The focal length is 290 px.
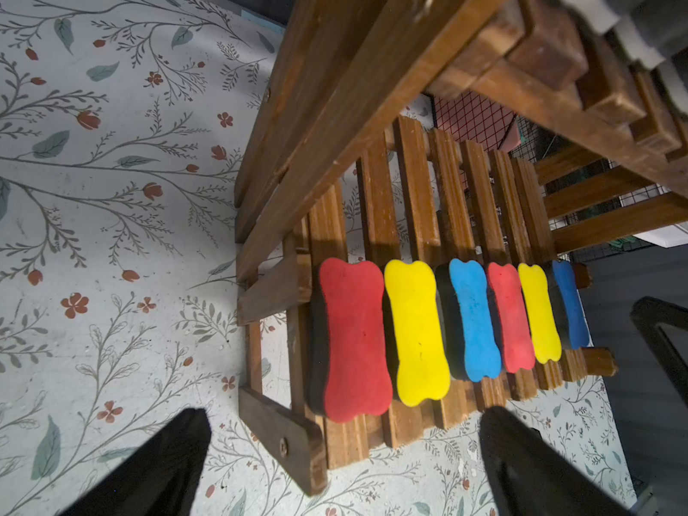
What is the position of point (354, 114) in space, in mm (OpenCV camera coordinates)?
(3, -40, 87)

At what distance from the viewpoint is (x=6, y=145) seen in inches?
8.46

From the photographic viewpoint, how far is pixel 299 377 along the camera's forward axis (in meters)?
0.14

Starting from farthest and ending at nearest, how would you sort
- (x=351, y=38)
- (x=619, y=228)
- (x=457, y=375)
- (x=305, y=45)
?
(x=619, y=228) > (x=457, y=375) > (x=305, y=45) > (x=351, y=38)

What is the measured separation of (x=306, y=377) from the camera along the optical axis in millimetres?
142

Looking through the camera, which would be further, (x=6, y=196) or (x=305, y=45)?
(x=6, y=196)

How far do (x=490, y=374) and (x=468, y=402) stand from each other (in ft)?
0.11

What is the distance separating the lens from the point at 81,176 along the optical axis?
0.23 m

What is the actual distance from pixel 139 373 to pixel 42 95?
22.8 cm

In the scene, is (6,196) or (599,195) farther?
(599,195)

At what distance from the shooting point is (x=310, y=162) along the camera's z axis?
11.6 cm

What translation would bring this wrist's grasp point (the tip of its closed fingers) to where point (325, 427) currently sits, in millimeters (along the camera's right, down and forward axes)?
(-7, 26, 43)

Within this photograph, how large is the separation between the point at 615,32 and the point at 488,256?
6.58 inches

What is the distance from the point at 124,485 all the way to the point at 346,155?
0.322 feet

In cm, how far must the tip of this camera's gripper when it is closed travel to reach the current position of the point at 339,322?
4.4

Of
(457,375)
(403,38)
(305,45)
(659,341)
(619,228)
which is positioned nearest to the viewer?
(403,38)

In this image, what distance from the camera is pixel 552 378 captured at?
0.24 metres

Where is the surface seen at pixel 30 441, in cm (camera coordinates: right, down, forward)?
(-20.6, 11.3, 18.6)

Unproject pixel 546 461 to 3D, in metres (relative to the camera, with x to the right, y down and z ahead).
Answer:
(0.049, 0.046, 0.070)

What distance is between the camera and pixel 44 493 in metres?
0.18

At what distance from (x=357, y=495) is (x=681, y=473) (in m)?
0.68

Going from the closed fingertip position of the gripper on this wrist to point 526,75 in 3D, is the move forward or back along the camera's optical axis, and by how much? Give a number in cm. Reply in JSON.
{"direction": "back", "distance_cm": 2.4}

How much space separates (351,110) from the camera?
0.09 meters

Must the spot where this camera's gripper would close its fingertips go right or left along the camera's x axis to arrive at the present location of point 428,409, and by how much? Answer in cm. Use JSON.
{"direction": "right", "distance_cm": 5.4}

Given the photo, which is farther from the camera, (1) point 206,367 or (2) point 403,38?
(1) point 206,367

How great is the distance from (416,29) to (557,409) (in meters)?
0.61

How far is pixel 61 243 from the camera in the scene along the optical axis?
21.8 centimetres
